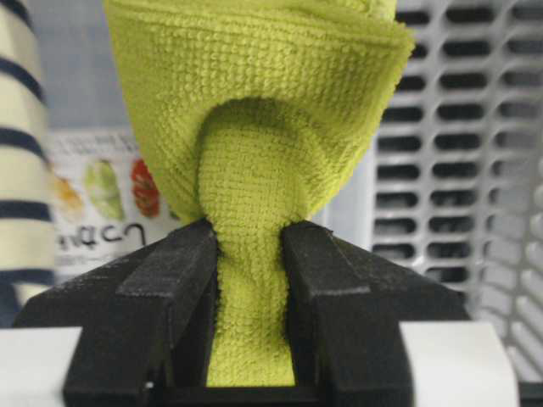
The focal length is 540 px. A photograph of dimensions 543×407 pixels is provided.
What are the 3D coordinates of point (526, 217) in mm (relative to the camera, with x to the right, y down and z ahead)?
(118, 8, 241)

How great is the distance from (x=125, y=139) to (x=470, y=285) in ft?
0.564

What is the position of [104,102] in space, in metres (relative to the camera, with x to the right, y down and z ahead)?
(-0.058, -0.036, 0.198)

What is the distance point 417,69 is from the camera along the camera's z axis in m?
0.229

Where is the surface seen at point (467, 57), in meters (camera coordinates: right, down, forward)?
(0.087, -0.061, 0.228)

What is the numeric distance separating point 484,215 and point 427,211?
0.027 metres

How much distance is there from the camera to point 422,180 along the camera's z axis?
243 millimetres

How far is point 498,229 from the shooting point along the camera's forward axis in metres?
0.250

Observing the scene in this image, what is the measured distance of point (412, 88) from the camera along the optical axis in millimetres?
232

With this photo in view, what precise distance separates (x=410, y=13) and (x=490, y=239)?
0.360ft

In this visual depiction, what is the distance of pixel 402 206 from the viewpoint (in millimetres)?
248

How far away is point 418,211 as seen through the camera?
24.7 centimetres

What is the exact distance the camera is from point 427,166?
0.242 m

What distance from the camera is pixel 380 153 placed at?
9.45 inches

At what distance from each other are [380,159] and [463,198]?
44mm

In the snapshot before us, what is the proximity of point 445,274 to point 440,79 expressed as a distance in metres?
0.091

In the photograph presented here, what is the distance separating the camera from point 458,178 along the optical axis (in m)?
0.244
